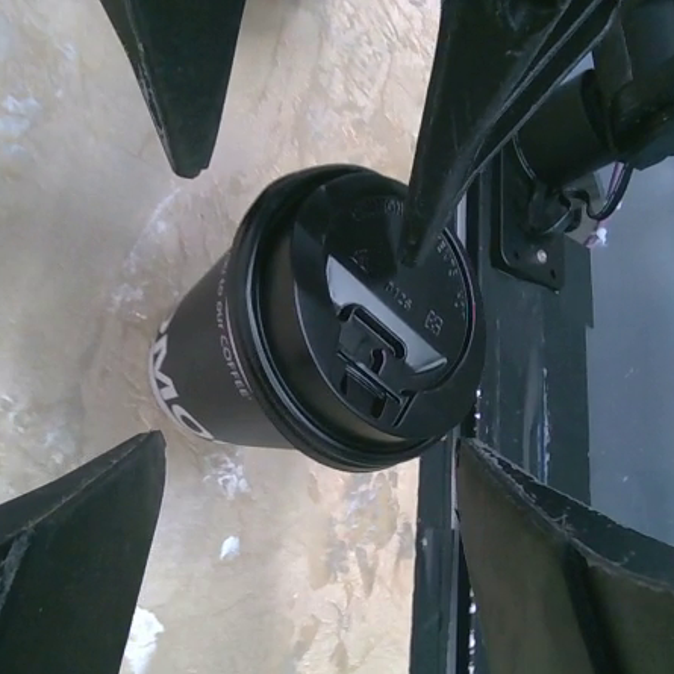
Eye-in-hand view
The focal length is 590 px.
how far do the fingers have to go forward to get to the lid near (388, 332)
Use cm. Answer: That'd be 3 centimeters.
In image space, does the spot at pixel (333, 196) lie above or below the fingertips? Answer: The spot at pixel (333, 196) appears above the fingertips in the picture.
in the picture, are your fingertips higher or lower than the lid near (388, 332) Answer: In the picture, the fingertips appear lower than the lid near (388, 332).
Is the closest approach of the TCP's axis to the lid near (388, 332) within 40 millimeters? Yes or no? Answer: Yes.
